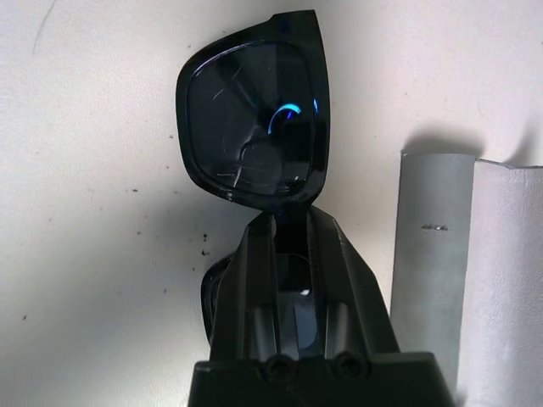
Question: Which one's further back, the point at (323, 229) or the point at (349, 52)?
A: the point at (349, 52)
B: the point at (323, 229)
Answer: A

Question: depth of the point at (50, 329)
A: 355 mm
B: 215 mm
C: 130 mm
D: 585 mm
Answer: C

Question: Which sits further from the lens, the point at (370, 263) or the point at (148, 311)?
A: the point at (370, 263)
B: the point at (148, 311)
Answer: A

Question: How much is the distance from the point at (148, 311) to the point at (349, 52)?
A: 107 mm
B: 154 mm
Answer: B

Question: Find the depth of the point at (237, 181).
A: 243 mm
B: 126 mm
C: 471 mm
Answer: B

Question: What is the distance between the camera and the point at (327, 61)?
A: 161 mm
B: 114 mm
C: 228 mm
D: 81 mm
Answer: A

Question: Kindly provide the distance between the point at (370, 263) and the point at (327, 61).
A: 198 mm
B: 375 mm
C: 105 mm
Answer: C

